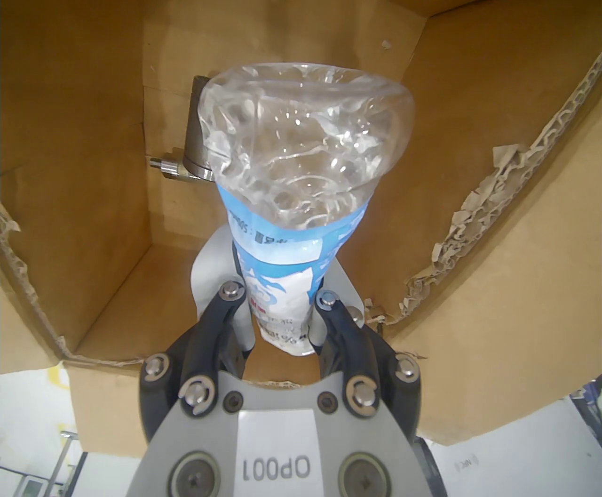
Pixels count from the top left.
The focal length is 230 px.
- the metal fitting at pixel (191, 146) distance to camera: 18 cm
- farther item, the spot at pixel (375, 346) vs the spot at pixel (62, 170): the spot at pixel (62, 170)
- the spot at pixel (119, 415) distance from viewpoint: 19 cm
